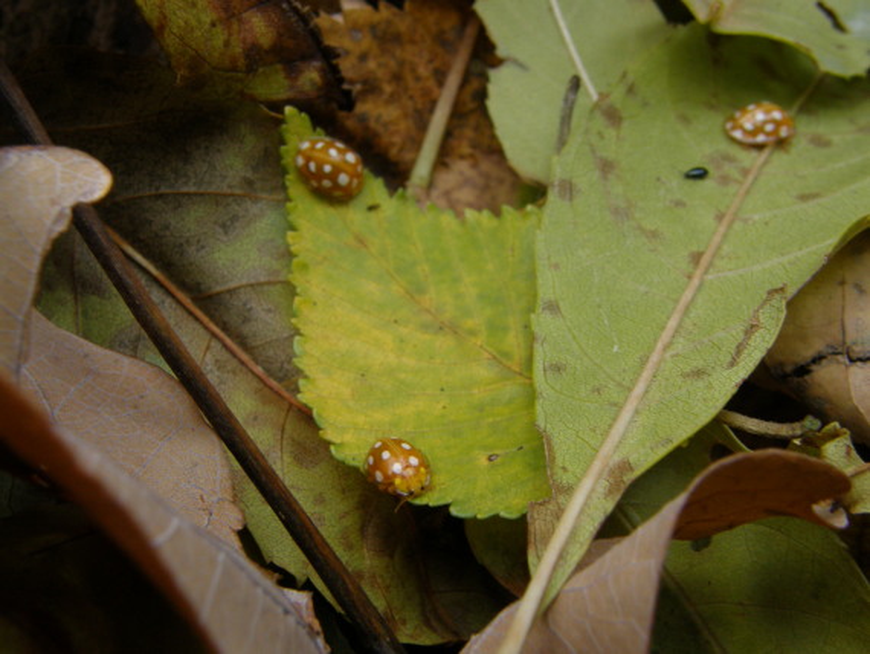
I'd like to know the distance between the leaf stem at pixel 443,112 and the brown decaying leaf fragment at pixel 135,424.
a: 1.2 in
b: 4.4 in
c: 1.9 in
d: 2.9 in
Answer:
c
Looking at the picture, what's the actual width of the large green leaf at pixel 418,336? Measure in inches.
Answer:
0.8 in.
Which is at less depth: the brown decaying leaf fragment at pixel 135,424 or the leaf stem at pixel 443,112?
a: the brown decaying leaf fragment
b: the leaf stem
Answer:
a
